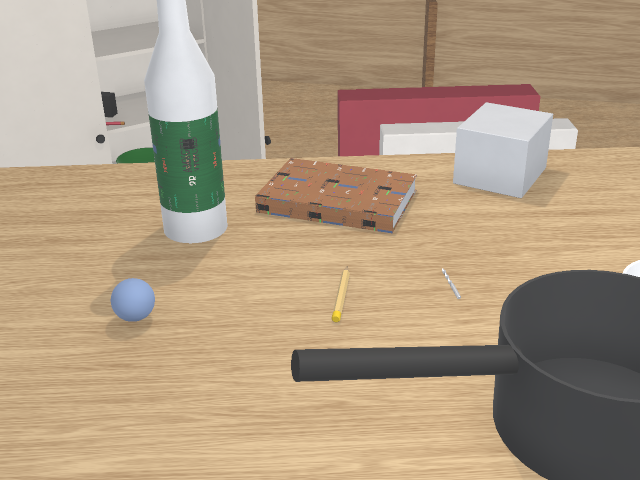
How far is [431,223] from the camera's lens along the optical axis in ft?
3.141

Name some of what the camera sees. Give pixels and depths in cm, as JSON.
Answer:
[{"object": "ball", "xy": [132, 300], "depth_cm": 76.6}, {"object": "box", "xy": [502, 149], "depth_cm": 99.3}]

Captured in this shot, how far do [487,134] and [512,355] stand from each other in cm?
46.7

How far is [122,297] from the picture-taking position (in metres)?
0.767

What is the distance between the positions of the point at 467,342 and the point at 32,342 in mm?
416

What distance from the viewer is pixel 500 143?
99.1 cm

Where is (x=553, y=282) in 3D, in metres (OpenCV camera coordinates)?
(0.200, 0.036, 0.682)

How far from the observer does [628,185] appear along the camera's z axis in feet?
3.403

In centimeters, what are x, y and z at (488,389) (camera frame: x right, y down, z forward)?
(14.7, 13.0, 69.5)

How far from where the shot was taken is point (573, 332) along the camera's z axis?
0.711 m

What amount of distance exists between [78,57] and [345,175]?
4.978 ft

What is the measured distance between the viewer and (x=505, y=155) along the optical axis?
3.262ft

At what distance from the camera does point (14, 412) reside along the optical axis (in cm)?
68.0

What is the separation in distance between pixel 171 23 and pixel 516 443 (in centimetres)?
53.0

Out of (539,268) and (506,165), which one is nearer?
(539,268)

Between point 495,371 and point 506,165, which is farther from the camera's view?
point 506,165

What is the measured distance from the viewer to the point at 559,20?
12.401 feet

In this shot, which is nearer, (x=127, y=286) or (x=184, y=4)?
(x=127, y=286)
